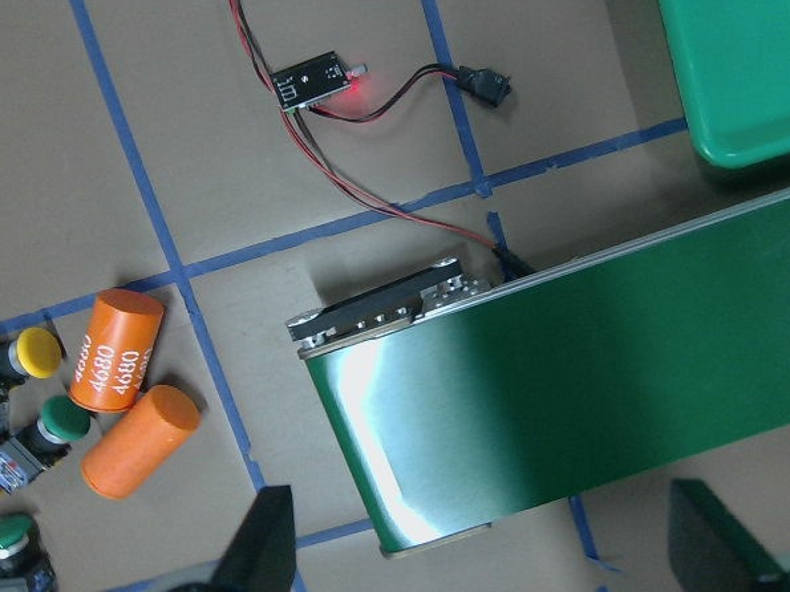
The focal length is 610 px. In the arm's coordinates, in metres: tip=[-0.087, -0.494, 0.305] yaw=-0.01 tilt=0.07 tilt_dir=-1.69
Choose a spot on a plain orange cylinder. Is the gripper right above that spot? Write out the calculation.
Plain orange cylinder: pixel (163, 420)
Spot straight below the gripper: (450, 294)
Gap right in the image ≈ -0.211 m
Gap up in the image ≈ -0.098 m
Image right, in the arm's axes = (cos(yaw), sin(yaw)) = (cos(-0.01), sin(-0.01)) = (1.000, -0.010)
Image up, in the arm's axes = (-sin(yaw), cos(yaw)) = (0.010, 1.000)
Move = gap right * image right + gap up * image up = -0.211 * (1.000, -0.010) + (-0.098) * (0.010, 1.000) = (-0.212, -0.096) m
Target = tip + move = (-0.087, -0.494) + (-0.212, -0.096) = (-0.299, -0.590) m
Length of the move = sqrt((-0.212)^2 + (-0.096)^2) = 0.233 m
Lined up (within 0.02 m)? 0.233 >= 0.02, so no
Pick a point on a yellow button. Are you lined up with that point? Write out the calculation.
Yellow button: pixel (40, 353)
Spot straight below the gripper: (450, 294)
Gap right in the image ≈ -0.312 m
Gap up in the image ≈ -0.053 m
Image right, in the arm's axes = (cos(yaw), sin(yaw)) = (cos(-0.01), sin(-0.01)) = (1.000, -0.010)
Image up, in the arm's axes = (-sin(yaw), cos(yaw)) = (0.010, 1.000)
Move = gap right * image right + gap up * image up = -0.312 * (1.000, -0.010) + (-0.053) * (0.010, 1.000) = (-0.313, -0.050) m
Target = tip + move = (-0.087, -0.494) + (-0.313, -0.050) = (-0.400, -0.544) m
Length of the move = sqrt((-0.313)^2 + (-0.050)^2) = 0.317 m
Lined up (within 0.02 m)? 0.317 >= 0.02, so no
